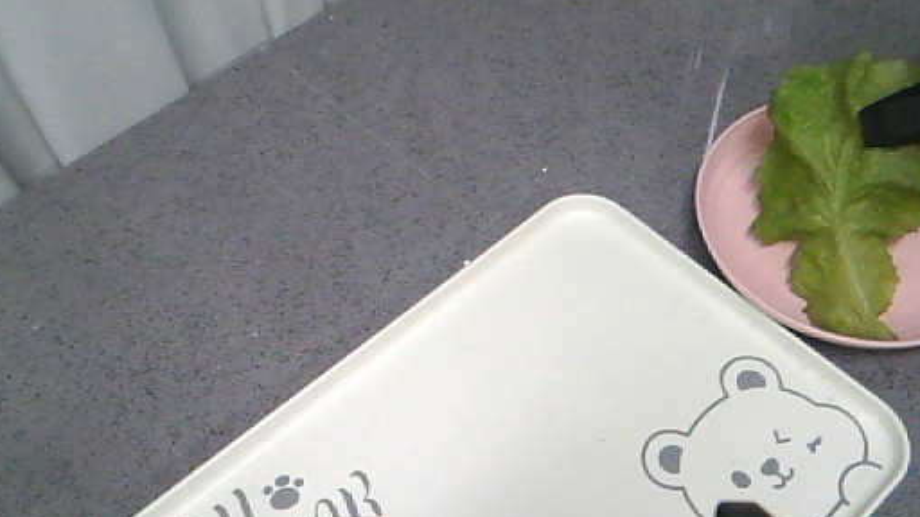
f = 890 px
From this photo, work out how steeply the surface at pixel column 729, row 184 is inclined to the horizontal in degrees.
29°
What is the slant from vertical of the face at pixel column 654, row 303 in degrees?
88°
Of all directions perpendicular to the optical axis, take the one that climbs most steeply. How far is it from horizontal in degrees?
38°
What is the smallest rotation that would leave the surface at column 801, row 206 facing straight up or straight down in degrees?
19°
